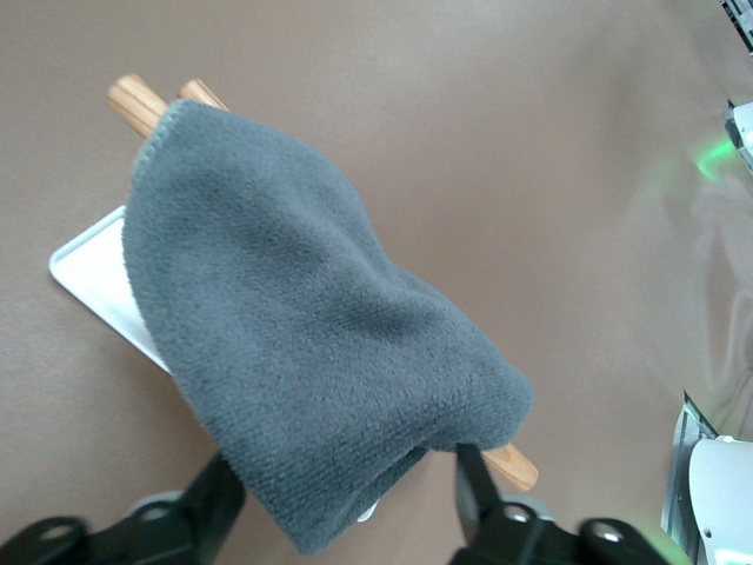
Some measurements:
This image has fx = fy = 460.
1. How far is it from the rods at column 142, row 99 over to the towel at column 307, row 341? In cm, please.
10.5 centimetres
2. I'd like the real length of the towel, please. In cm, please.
13.3 centimetres
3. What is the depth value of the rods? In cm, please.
15.9 centimetres
